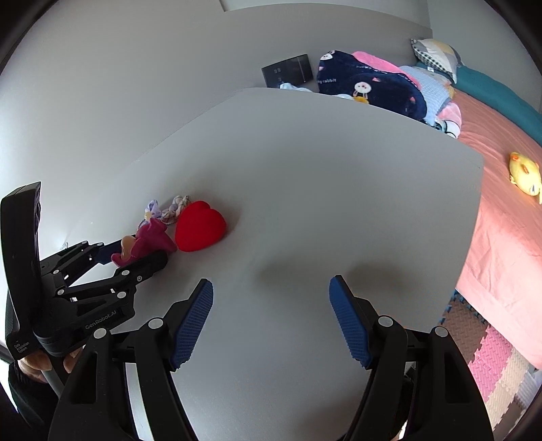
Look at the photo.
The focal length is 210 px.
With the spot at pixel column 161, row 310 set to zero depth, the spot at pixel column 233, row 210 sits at 4.2cm.
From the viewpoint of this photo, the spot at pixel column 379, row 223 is 14.5cm away.
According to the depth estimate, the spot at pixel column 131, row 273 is 13.4cm from the camera.
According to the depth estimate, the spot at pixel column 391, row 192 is 15.7cm from the camera.
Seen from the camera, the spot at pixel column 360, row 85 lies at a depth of 36.8cm.
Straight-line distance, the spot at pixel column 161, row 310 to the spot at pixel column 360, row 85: 54.8cm.
